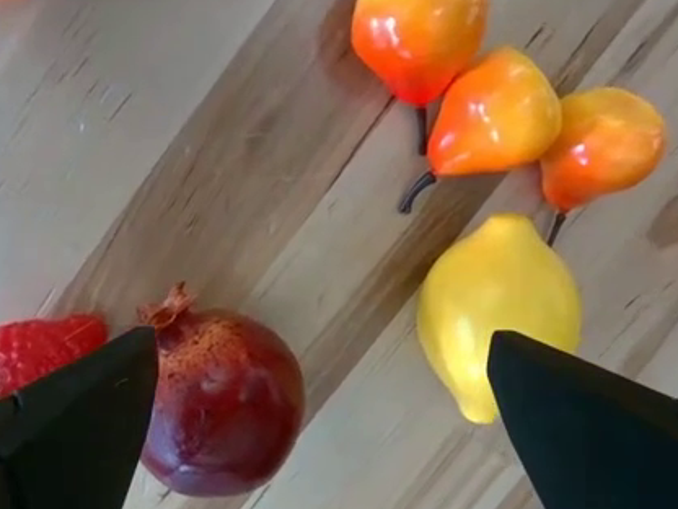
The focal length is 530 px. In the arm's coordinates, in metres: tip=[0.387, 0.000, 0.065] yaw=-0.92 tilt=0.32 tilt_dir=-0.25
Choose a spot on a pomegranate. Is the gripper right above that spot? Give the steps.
Pomegranate: pixel (225, 400)
Where the gripper would land: (264, 306)
Gap right in the picture ≈ -0.018 m
Gap up in the picture ≈ -0.012 m
Picture right, in the arm's axes = (cos(yaw), sin(yaw)) = (cos(-0.92), sin(-0.92)) = (0.606, -0.796)
Picture up, in the arm's axes = (-sin(yaw), cos(yaw)) = (0.796, 0.606)
Move = gap right * picture right + gap up * picture up = -0.018 * (0.606, -0.796) + (-0.012) * (0.796, 0.606) = (-0.020, 0.007) m
Goal = tip + move = (0.387, 0.000) + (-0.020, 0.007) = (0.367, 0.007) m
Distance to move = sqrt((-0.020)^2 + 0.007^2) = 0.021 m
Lined up (within 0.02 m)? 0.021 >= 0.02, so no
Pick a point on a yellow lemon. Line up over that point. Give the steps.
Yellow lemon: pixel (496, 312)
Where the gripper would land: (264, 306)
Gap right in the picture ≈ 0.053 m
Gap up in the picture ≈ 0.004 m
Picture right, in the arm's axes = (cos(yaw), sin(yaw)) = (cos(-0.92), sin(-0.92)) = (0.606, -0.796)
Picture up, in the arm's axes = (-sin(yaw), cos(yaw)) = (0.796, 0.606)
Move = gap right * picture right + gap up * picture up = 0.053 * (0.606, -0.796) + 0.004 * (0.796, 0.606) = (0.035, -0.040) m
Goal = tip + move = (0.387, 0.000) + (0.035, -0.040) = (0.422, -0.040) m
Distance to move = sqrt(0.035^2 + (-0.040)^2) = 0.053 m
Already lined up (within 0.02 m)? 0.053 >= 0.02, so no
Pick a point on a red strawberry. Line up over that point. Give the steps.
Red strawberry: pixel (36, 349)
Where the gripper would land: (264, 306)
Gap right in the picture ≈ -0.062 m
Gap up in the picture ≈ -0.004 m
Picture right, in the arm's axes = (cos(yaw), sin(yaw)) = (cos(-0.92), sin(-0.92)) = (0.606, -0.796)
Picture up, in the arm's axes = (-sin(yaw), cos(yaw)) = (0.796, 0.606)
Move = gap right * picture right + gap up * picture up = -0.062 * (0.606, -0.796) + (-0.004) * (0.796, 0.606) = (-0.041, 0.047) m
Goal = tip + move = (0.387, 0.000) + (-0.041, 0.047) = (0.346, 0.047) m
Distance to move = sqrt((-0.041)^2 + 0.047^2) = 0.062 m
Already lined up (within 0.02 m)? 0.062 >= 0.02, so no
